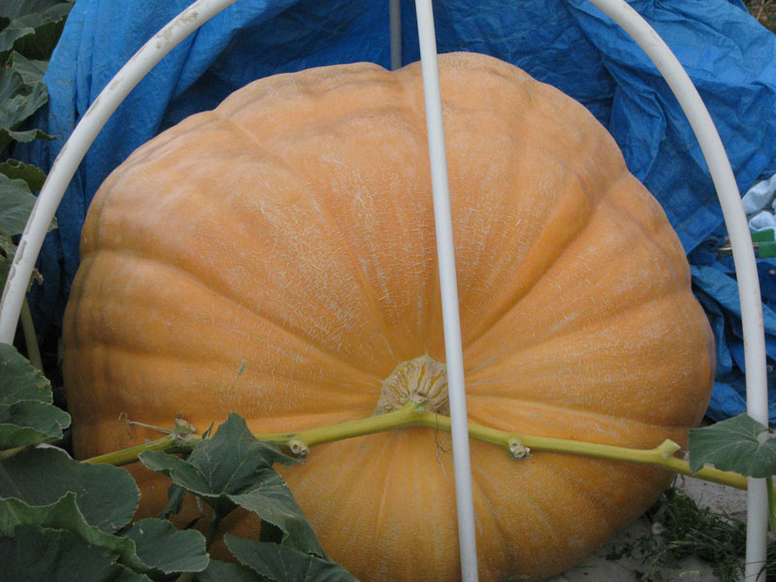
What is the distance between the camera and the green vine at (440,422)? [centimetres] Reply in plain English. The camera sees the green vine at (440,422) at a depth of 203 centimetres.
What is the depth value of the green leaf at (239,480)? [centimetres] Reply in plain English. The distance from the camera to the green leaf at (239,480) comes out to 183 centimetres.
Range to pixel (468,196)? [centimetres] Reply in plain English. Seen from the camera, pixel (468,196) lies at a depth of 213 centimetres.
